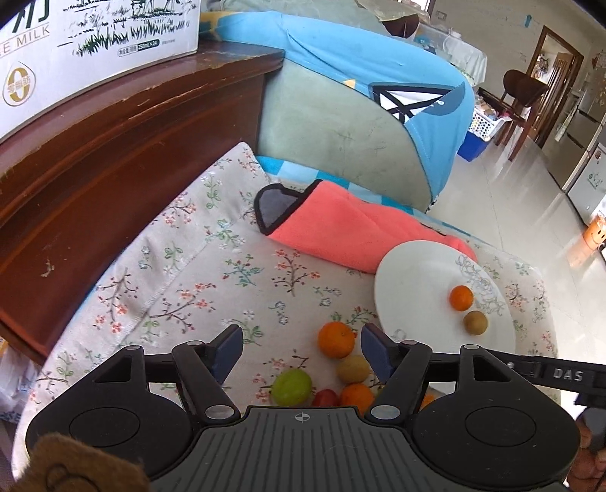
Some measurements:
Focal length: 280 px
(1) Taking depth into account, what's the distance between the surface at (218,106) and the surface at (462,183)?
A: 138 cm B: 66 cm
Solution: A
(2) Find out if the surface at (137,170) is farther than 40 cm from the camera
A: No B: Yes
Solution: A
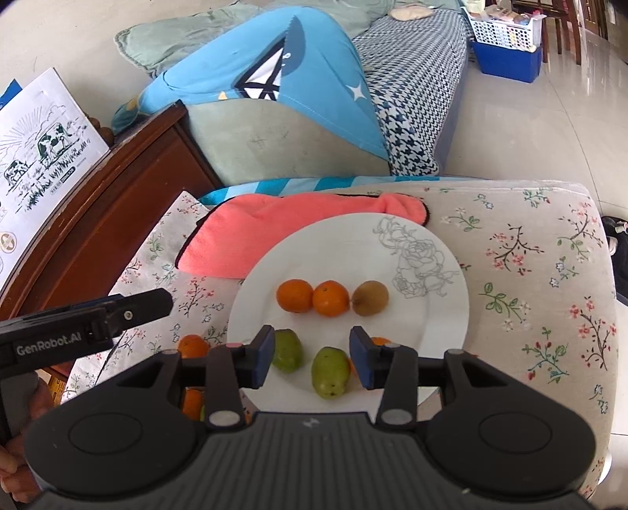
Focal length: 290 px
(3) Taking depth into account, what's the distance between the surface at (124,228) and the surface at (376,87)?
A: 44 cm B: 20 cm
Solution: A
(4) Find out if the surface at (124,228) is farther than 100 cm from the camera
A: Yes B: No
Solution: B
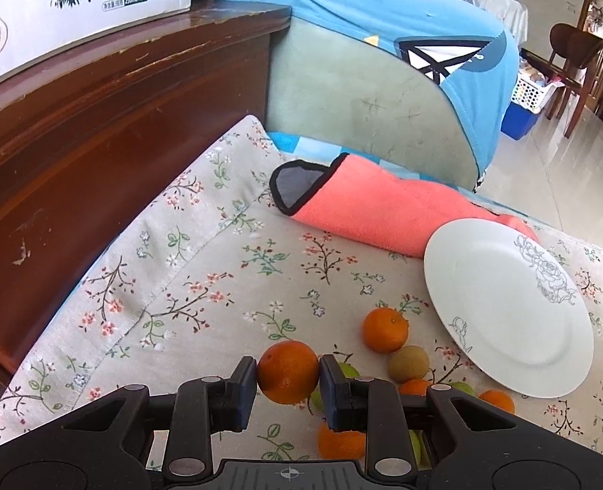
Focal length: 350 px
(5) Taking depth into account, what's the distance between the surface at (491,206) and the surface at (247,110)?
A: 54 cm B: 34 cm
Solution: B
(6) Find out if the surface at (486,69) is farther than 24 cm from the camera
A: No B: Yes
Solution: B
